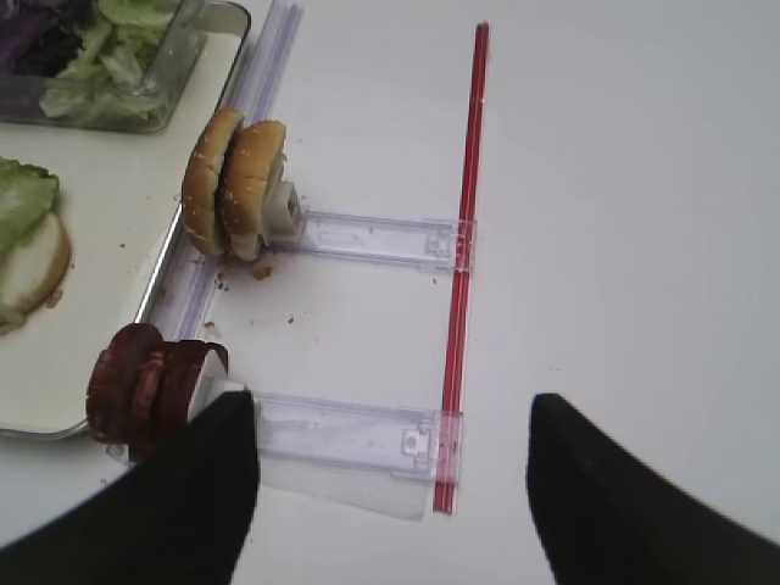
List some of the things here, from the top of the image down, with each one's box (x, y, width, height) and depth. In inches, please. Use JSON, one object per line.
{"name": "clear plastic container", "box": [0, 0, 206, 133], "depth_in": 17.0}
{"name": "white tray", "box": [0, 4, 250, 434], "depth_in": 16.5}
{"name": "purple lettuce", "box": [0, 5, 57, 69], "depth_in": 18.0}
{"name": "green lettuce leaf", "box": [77, 16, 36, 46], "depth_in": 18.3}
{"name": "green lettuce leaf", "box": [116, 26, 49, 24], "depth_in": 18.4}
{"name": "purple lettuce", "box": [13, 27, 69, 51], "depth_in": 18.0}
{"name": "green lettuce leaf", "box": [100, 44, 44, 43], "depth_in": 17.7}
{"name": "green lettuce leaf", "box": [39, 60, 72, 58], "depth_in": 17.1}
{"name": "green lettuce leaf", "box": [74, 94, 93, 29], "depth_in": 16.9}
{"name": "bread bun half", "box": [182, 108, 62, 148], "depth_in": 12.5}
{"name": "bread bun half", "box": [219, 121, 67, 140], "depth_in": 12.6}
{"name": "green lettuce leaf", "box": [0, 157, 60, 101], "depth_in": 15.2}
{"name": "bread bun half", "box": [0, 212, 71, 102], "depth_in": 14.6}
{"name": "green lettuce leaf", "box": [0, 300, 26, 36], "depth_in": 14.1}
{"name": "brown burger patty", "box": [85, 324, 78, 118], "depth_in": 10.9}
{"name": "brown burger patty", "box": [151, 340, 59, 101], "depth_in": 11.3}
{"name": "brown burger patty", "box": [130, 346, 37, 98], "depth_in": 11.4}

